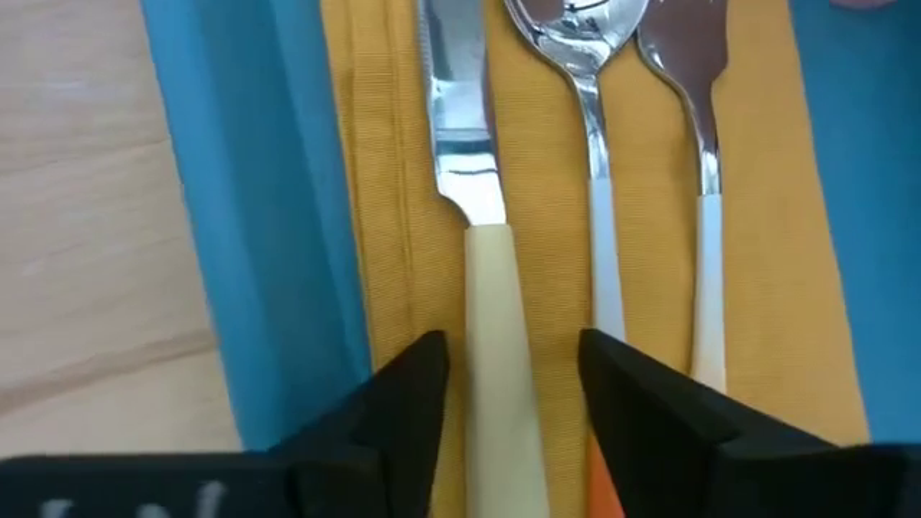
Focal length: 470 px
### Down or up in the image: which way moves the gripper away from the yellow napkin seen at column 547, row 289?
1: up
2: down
2

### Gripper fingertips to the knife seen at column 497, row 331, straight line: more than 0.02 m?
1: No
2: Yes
1

